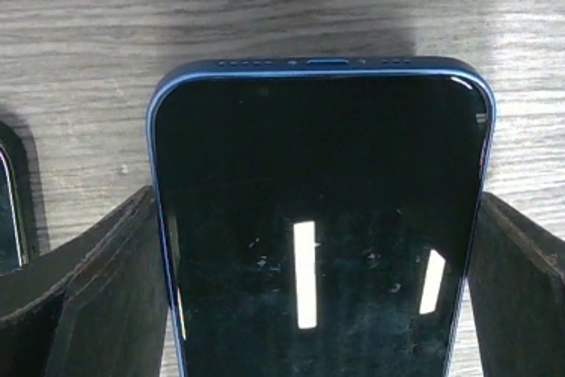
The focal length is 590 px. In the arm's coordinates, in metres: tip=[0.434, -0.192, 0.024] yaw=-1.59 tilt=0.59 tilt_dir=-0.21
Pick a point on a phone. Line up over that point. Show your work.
Phone: at (320, 181)
Going straight down, the gripper lands at: (322, 205)
Gap right in the image ≈ -0.003 m
Gap up in the image ≈ 0.014 m
Image right, in the arm's axes = (cos(yaw), sin(yaw)) = (cos(-1.59), sin(-1.59)) = (-0.019, -1.000)
Image up, in the arm's axes = (-sin(yaw), cos(yaw)) = (1.000, -0.019)
Move = gap right · image right + gap up · image up = -0.003 · (-0.019, -1.000) + 0.014 · (1.000, -0.019) = (0.014, 0.003) m
Goal = tip + move = (0.434, -0.192) + (0.014, 0.003) = (0.448, -0.189) m
Length of the move = √(0.014² + 0.003²) = 0.014 m
Lined up already (within 0.02 m)? 0.014 < 0.02, so yes
